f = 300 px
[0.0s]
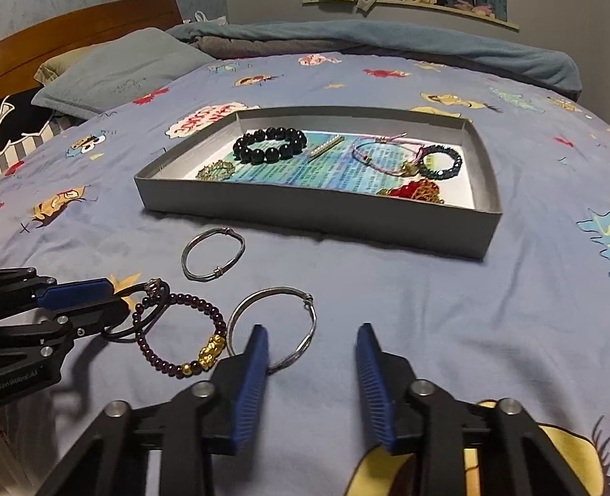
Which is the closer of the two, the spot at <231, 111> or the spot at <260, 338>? The spot at <260, 338>
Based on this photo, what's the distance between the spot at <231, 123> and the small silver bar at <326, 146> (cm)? 14.6 centimeters
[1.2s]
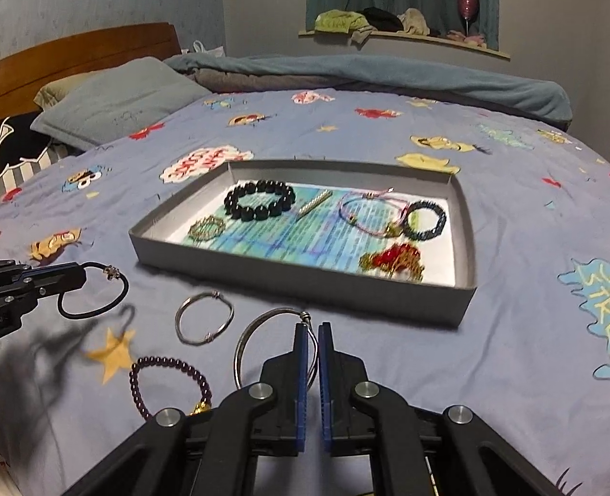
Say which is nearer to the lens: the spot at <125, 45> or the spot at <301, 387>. The spot at <301, 387>
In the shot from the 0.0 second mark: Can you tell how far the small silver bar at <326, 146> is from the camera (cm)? 30.1 centimeters
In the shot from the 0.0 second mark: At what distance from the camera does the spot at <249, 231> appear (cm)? 20.7 centimeters
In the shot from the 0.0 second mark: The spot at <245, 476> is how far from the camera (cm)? 9.2 centimeters
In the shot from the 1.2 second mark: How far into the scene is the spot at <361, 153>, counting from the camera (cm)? 45.1 centimeters
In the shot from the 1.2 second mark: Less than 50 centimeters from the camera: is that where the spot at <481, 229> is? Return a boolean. True
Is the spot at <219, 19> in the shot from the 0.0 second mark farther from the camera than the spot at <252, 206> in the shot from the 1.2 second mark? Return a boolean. True
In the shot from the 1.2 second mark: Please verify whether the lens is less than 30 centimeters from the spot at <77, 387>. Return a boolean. True
